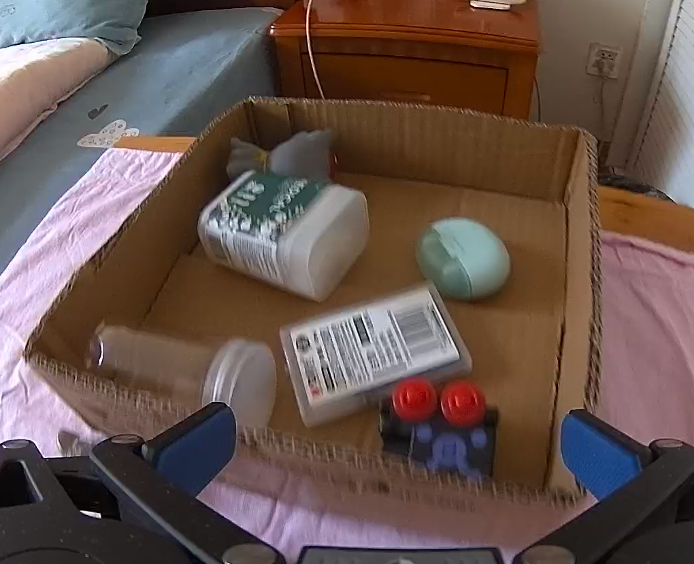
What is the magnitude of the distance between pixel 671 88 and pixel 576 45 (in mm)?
263

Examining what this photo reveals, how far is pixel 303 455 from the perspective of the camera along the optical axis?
0.542ft

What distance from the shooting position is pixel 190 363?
0.715 ft

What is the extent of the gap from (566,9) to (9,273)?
3.930 feet

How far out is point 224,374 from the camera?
20.9 cm

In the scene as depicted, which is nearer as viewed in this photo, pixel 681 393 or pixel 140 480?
pixel 140 480

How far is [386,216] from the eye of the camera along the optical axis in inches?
13.55

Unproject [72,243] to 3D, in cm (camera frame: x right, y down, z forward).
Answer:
(-23.3, -3.3, 38.4)

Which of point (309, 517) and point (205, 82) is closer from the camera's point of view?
point (309, 517)

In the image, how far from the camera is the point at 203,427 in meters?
0.118

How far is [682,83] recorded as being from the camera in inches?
32.92

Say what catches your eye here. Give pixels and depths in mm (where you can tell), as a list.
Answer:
- clear labelled case [373, 351]
- clear jar [186, 365]
- grey soft toy [288, 154]: 333 mm
- cardboard box [581, 303]
- mint oval case [462, 259]: 275 mm
- white medical bottle [288, 235]: 265 mm

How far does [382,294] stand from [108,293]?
158mm

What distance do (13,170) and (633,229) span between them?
0.802 m

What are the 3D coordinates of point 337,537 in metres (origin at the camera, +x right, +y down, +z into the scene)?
(-0.007, 0.120, 0.218)

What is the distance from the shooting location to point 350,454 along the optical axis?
0.162 m

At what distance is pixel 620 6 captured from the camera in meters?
0.938
